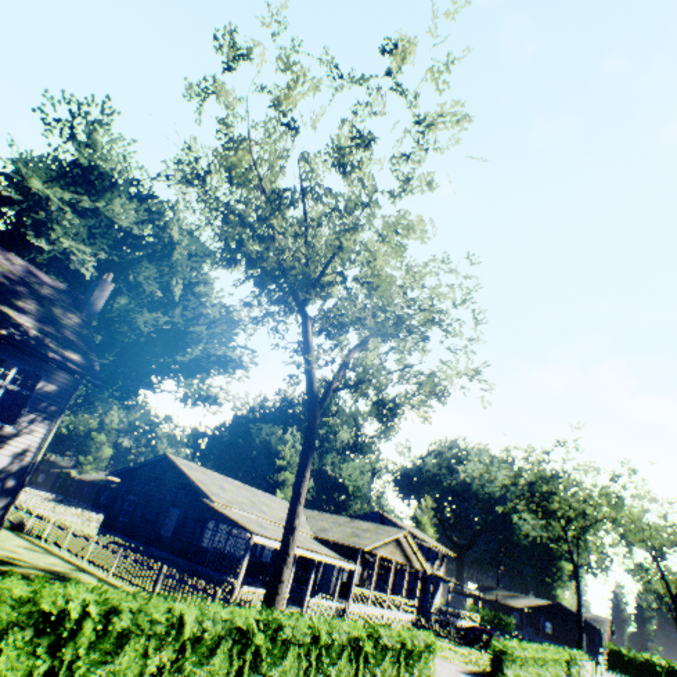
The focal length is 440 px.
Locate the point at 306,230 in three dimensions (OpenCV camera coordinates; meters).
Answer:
(-1.46, -4.80, 19.76)

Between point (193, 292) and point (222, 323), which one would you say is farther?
point (222, 323)

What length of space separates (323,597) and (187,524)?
36.1 feet

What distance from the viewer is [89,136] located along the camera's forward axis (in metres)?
39.3

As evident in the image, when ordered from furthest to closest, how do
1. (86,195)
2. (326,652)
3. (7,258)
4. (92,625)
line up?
(86,195), (7,258), (326,652), (92,625)

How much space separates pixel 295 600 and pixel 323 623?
2260 cm

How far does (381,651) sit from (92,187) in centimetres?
4212

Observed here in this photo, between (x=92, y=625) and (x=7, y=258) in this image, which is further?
(x=7, y=258)

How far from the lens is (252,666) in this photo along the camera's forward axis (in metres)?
9.52

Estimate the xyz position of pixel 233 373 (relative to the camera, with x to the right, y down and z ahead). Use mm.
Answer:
(-12833, 4234, 53247)

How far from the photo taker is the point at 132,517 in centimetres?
2940

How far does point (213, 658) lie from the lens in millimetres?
8521

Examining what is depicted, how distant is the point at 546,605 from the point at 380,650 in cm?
7309

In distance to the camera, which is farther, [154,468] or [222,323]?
[222,323]

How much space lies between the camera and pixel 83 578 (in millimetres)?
17903

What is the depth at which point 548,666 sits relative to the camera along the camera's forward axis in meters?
28.9

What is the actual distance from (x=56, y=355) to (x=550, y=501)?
53216 mm

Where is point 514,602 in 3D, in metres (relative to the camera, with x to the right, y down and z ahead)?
(30.26, 45.80, 77.12)

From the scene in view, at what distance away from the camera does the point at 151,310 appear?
47.9 m

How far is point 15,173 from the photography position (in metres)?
35.0

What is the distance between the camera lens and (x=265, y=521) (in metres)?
28.5

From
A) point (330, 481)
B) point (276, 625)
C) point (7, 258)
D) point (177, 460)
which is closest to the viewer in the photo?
point (276, 625)

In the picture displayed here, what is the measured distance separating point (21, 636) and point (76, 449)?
8382cm
